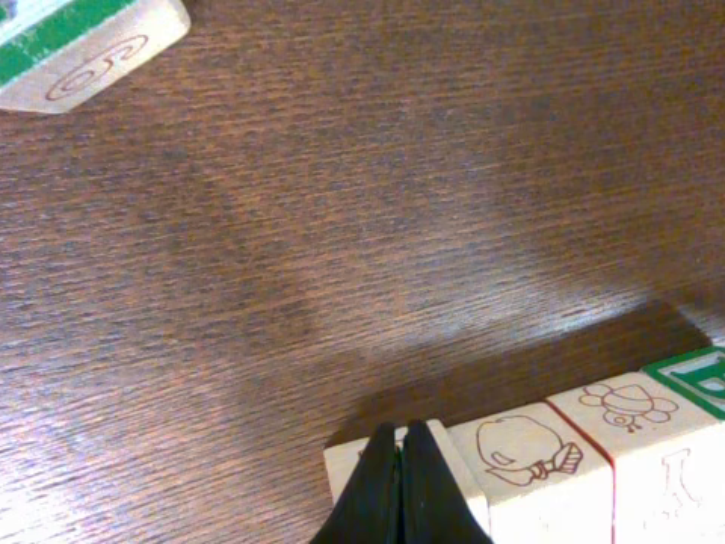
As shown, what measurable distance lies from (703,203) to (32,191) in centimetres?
15.9

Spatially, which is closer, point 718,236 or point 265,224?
point 265,224

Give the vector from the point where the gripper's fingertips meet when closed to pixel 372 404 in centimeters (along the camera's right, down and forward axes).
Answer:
(-0.5, -0.1, 2.7)

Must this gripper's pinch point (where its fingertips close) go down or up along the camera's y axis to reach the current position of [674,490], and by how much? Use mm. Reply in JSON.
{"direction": "down", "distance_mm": 17}

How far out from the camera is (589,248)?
0.12 m

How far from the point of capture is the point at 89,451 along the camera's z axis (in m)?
0.11

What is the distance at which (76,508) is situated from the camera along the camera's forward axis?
11.4 centimetres

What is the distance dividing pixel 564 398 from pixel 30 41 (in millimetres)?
131

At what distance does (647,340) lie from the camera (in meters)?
0.14

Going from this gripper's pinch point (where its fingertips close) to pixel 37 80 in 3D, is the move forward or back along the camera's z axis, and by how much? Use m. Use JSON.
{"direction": "back", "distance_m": 0.025}

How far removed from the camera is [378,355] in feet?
0.39

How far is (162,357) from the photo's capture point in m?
0.11

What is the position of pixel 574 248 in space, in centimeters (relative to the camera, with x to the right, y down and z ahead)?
(5.5, -0.6, 12.3)

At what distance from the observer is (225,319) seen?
110mm

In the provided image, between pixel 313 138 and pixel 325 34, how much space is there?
0.02 meters

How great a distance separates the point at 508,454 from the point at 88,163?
0.11 m

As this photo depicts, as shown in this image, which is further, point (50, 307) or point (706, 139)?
point (706, 139)

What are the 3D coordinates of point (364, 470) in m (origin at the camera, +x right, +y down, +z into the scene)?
(0.000, 0.029, 0.072)

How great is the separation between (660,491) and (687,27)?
0.369 feet

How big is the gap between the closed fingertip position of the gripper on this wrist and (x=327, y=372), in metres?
0.03

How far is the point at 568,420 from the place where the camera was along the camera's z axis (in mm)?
118

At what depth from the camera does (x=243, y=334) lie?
112mm

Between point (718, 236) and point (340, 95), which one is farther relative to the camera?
point (718, 236)

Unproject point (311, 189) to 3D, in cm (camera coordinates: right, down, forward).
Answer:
(-1.0, -1.8, 10.6)

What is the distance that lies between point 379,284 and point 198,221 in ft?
0.14
